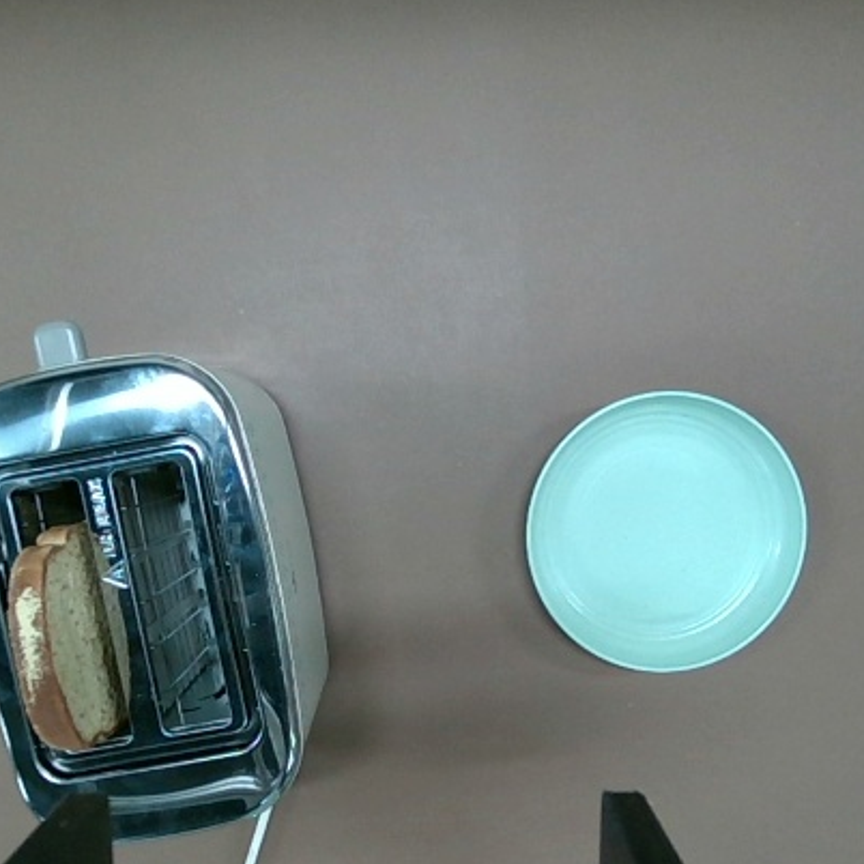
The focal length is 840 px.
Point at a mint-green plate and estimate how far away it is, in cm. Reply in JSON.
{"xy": [669, 501], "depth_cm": 59.9}
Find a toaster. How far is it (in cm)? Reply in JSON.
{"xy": [157, 452], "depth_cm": 41.3}
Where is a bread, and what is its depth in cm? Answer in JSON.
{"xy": [67, 630], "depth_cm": 39.3}
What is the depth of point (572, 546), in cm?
60.0
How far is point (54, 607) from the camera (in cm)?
38.2
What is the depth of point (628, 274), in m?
0.59
